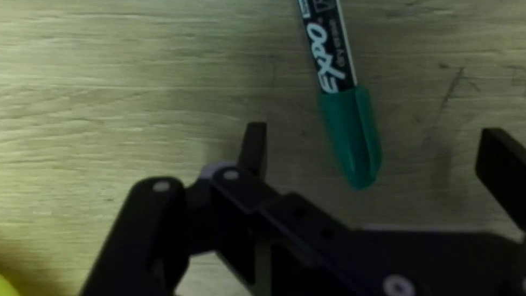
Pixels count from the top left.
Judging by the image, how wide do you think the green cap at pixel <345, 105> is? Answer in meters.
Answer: Approximately 0.023 m.
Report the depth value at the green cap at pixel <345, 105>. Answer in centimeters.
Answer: 18.4 cm or so.
